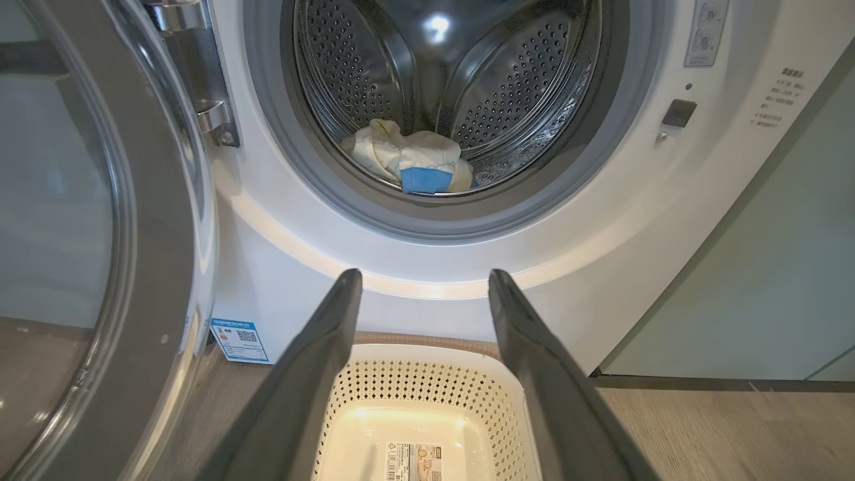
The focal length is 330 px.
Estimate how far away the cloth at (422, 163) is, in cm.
45.8
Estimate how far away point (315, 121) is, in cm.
37.1
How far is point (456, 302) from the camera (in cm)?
41.9
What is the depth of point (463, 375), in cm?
49.2
